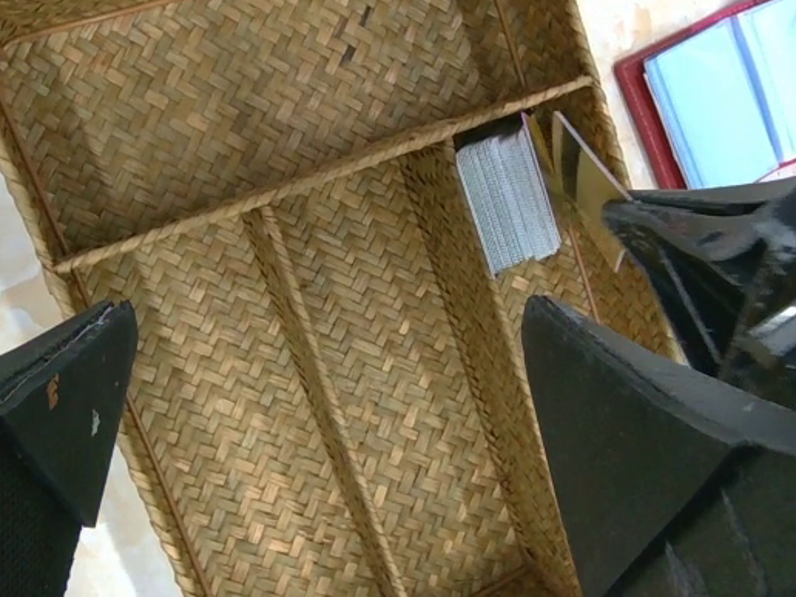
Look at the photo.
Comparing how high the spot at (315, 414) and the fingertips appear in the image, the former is lower.
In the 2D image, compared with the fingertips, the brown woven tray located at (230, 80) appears higher.
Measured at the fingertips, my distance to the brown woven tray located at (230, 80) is 0.197m.
